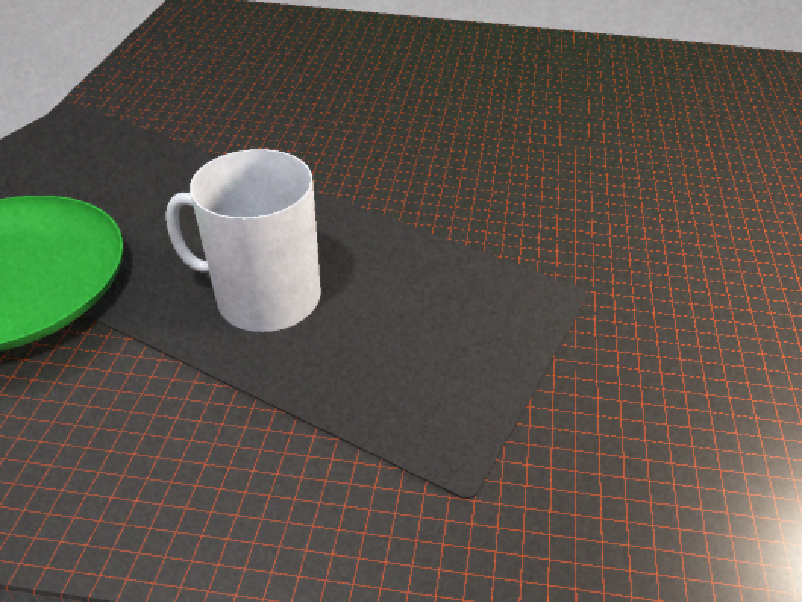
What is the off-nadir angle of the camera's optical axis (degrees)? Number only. 46
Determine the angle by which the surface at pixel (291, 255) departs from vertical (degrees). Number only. 1
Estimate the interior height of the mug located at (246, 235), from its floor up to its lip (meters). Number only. 0.113
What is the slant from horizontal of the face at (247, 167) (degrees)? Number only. 90
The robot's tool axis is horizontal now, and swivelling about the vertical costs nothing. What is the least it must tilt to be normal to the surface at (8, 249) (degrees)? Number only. 90
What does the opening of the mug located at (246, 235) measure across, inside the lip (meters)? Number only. 0.090
